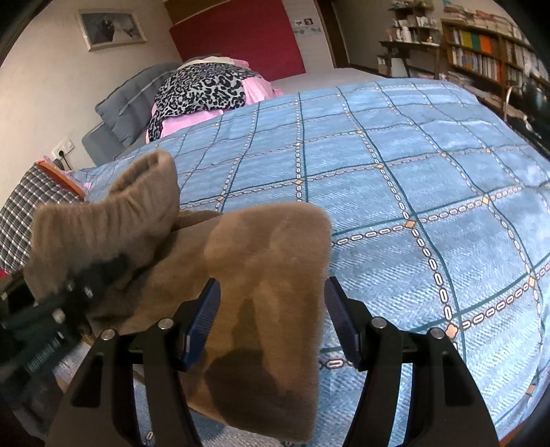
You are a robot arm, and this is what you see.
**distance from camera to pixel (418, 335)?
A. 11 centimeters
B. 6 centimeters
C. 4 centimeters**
B

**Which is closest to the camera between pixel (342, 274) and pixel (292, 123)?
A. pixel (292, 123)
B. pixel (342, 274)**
B

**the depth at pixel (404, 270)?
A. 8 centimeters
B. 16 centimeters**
B

